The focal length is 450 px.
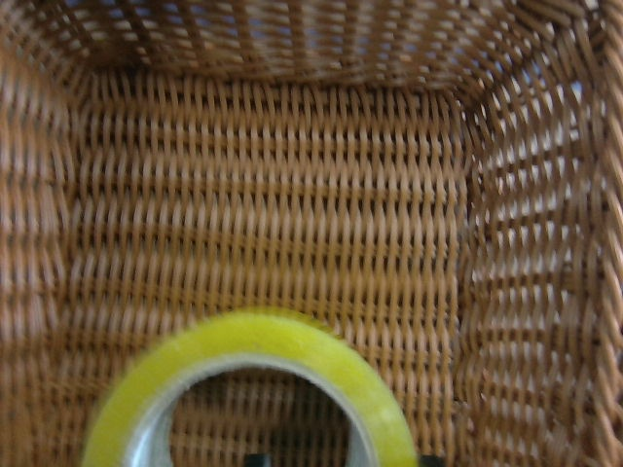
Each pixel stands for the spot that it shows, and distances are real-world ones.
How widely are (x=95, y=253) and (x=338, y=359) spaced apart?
0.116 meters

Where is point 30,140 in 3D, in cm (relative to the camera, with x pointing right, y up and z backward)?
(-11.1, 3.8, -17.8)

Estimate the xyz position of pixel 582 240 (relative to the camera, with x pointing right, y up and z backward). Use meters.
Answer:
(0.094, -0.002, -0.157)

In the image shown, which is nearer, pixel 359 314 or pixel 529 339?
pixel 529 339

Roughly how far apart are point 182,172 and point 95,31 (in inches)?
2.56

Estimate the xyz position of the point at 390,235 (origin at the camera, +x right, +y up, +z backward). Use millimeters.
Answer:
(35, 0, -203)

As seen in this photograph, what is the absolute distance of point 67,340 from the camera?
0.628 feet

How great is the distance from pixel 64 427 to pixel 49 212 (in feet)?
0.293

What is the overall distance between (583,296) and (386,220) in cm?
8.2

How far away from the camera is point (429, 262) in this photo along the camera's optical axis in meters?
0.203

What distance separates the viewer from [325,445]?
194 millimetres

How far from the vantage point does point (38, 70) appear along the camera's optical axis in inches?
7.01

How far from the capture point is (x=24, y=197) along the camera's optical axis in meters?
0.176

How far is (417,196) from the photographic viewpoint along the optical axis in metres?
0.204

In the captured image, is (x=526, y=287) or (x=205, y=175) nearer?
(x=526, y=287)

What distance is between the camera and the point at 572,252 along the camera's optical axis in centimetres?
16.1

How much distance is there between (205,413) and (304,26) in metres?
0.164

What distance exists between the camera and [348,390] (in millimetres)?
151

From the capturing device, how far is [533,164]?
180 mm

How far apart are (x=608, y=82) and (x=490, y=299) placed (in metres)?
0.091
